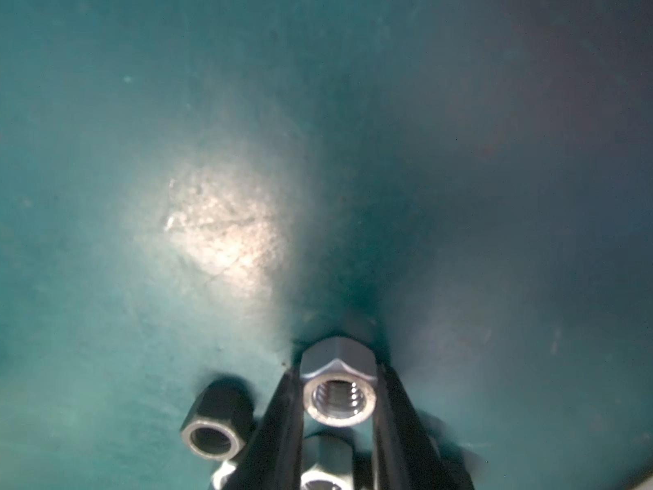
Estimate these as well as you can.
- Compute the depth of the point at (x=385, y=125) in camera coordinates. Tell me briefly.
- The scene depth at the point at (x=385, y=125) is 2.5 in.
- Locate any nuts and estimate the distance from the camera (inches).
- (x=338, y=368), 3.1 in
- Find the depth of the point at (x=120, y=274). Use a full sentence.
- The point at (x=120, y=274) has a depth from the camera of 3.1 in.
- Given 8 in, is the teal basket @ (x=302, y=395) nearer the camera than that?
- I can't answer that: there isn't a teal basket in the photo.
